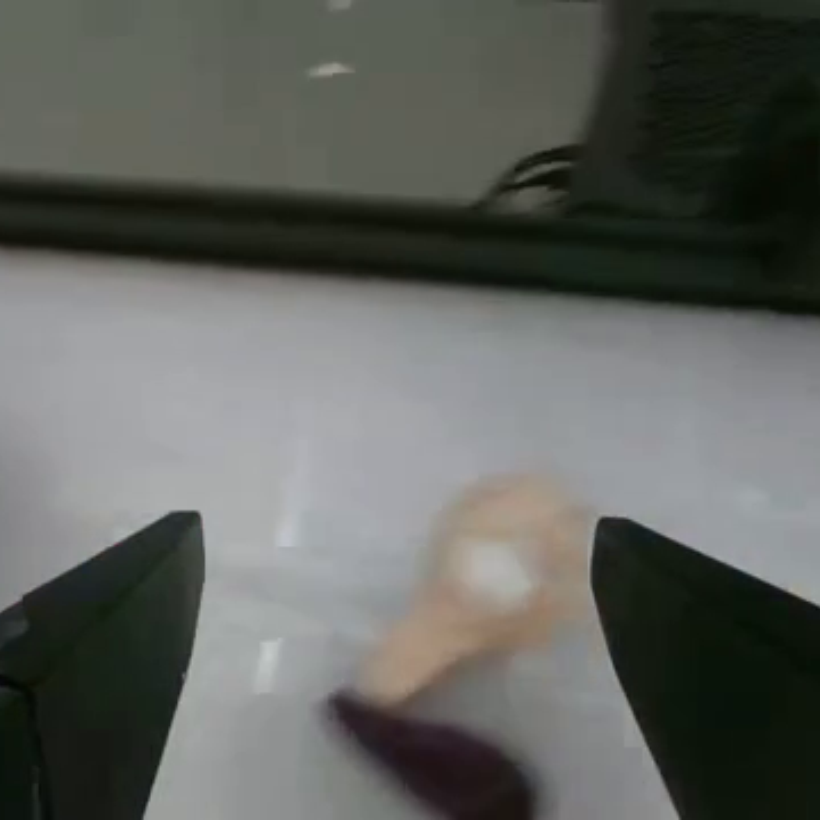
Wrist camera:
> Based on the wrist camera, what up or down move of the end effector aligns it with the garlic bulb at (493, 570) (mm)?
down: 40 millimetres
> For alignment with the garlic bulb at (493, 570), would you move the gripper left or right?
right
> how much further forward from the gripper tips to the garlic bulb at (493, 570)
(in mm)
approx. 54 millimetres
